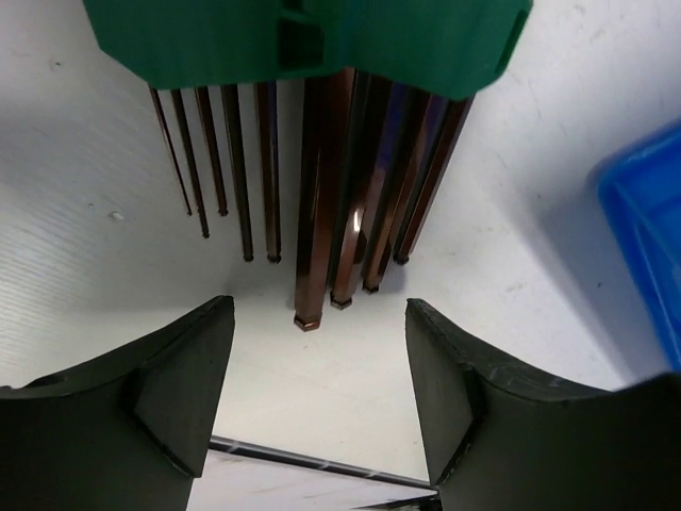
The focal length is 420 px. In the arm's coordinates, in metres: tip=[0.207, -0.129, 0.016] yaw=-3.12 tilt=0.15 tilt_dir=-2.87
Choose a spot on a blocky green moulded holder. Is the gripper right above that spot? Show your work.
Blocky green moulded holder: pixel (448, 48)
Going straight down, the gripper lands at: (317, 306)
Offset right in the image ≈ 0.024 m
Offset up in the image ≈ 0.094 m
Image right, in the arm's axes = (cos(yaw), sin(yaw)) = (cos(-3.12), sin(-3.12)) = (-1.000, -0.022)
Image up, in the arm's axes = (-sin(yaw), cos(yaw)) = (0.022, -1.000)
Move = offset right × image right + offset up × image up = 0.024 × (-1.000, -0.022) + 0.094 × (0.022, -1.000) = (-0.022, -0.095) m
Target = tip + move = (0.207, -0.129) + (-0.022, -0.095) = (0.185, -0.224) m
Length of the move = √((-0.022)² + (-0.095)²) = 0.098 m
Lined up (within 0.02 m)? 0.098 ≥ 0.02, so no
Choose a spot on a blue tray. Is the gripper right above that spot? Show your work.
Blue tray: pixel (640, 191)
Going straight down, the gripper lands at: (317, 306)
Offset right in the image ≈ 0.088 m
Offset up in the image ≈ 0.052 m
Image right, in the arm's axes = (cos(yaw), sin(yaw)) = (cos(-3.12), sin(-3.12)) = (-1.000, -0.022)
Image up, in the arm's axes = (-sin(yaw), cos(yaw)) = (0.022, -1.000)
Move = offset right × image right + offset up × image up = 0.088 × (-1.000, -0.022) + 0.052 × (0.022, -1.000) = (-0.087, -0.054) m
Target = tip + move = (0.207, -0.129) + (-0.087, -0.054) = (0.120, -0.183) m
Length of the move = √((-0.087)² + (-0.054)²) = 0.102 m
Lined up (within 0.02 m)? 0.102 ≥ 0.02, so no
